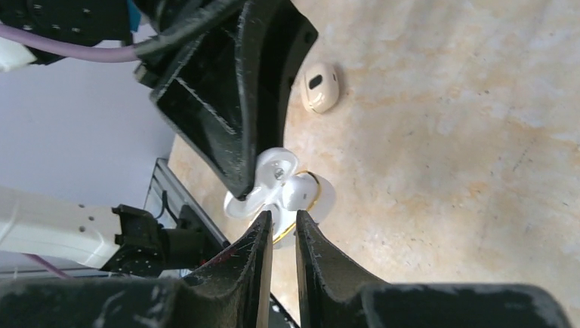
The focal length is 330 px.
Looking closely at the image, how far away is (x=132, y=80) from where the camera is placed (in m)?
0.67

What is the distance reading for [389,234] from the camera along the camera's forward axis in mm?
282

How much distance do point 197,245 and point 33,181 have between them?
387 millimetres

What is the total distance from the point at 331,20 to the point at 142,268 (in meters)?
0.40

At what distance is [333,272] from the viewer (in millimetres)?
79

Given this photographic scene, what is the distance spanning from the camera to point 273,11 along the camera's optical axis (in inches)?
7.34

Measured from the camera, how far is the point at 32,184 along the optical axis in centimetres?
63.2

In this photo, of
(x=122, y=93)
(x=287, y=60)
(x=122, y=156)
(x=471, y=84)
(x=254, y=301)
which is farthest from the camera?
(x=122, y=156)

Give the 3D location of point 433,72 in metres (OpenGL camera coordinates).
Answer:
(0.120, 0.077, -0.273)

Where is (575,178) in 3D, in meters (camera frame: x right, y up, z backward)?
(0.173, -0.009, -0.193)

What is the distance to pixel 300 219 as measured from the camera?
12.8 centimetres

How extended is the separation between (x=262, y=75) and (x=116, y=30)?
11.1cm

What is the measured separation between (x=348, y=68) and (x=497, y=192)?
191 millimetres

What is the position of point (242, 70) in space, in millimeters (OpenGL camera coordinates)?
(-25, 50, -174)

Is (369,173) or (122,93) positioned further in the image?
(122,93)

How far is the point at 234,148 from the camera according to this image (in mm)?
178

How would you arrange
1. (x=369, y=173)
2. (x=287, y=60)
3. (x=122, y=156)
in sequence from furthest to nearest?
(x=122, y=156), (x=369, y=173), (x=287, y=60)

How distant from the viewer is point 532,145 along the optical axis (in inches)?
8.35

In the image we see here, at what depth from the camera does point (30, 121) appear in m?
0.59

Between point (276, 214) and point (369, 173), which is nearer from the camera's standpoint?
point (276, 214)

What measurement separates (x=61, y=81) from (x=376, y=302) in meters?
0.73

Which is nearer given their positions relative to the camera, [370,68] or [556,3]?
[556,3]

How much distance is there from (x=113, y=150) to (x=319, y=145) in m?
0.53
